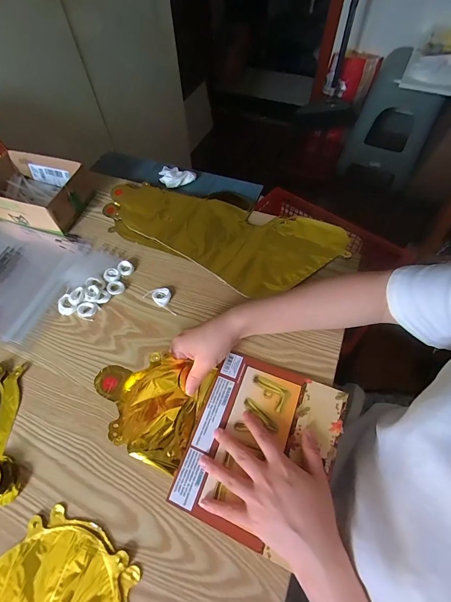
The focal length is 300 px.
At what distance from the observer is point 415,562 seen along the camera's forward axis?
0.694 feet

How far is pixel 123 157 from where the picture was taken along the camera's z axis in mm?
698

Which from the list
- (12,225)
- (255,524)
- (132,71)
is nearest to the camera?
(255,524)

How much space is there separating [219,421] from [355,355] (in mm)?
411

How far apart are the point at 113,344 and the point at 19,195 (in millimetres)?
403

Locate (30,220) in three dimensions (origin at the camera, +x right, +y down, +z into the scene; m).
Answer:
(-0.374, -0.155, 0.542)

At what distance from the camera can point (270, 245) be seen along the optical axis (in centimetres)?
52.7

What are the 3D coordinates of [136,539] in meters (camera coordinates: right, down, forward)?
(-0.099, 0.260, 0.331)

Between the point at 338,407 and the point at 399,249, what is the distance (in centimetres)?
67.6

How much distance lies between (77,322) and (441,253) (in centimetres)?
91.9

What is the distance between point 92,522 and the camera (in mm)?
337

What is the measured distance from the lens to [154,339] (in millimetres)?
446

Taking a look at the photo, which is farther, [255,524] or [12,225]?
[12,225]

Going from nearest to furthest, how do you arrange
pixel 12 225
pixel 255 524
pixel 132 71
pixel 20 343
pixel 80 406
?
pixel 255 524, pixel 80 406, pixel 20 343, pixel 12 225, pixel 132 71

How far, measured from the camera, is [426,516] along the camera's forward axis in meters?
0.219

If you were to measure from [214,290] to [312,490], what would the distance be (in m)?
0.288

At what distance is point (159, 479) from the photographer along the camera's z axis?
1.174ft

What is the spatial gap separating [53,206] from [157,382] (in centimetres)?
37.7

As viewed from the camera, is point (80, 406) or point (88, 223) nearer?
point (80, 406)

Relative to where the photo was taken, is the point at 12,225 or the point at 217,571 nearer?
the point at 217,571

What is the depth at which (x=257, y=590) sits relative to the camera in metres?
0.312

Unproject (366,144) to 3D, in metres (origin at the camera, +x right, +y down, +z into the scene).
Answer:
(0.929, -1.047, 1.999)

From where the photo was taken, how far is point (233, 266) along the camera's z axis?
50.4cm
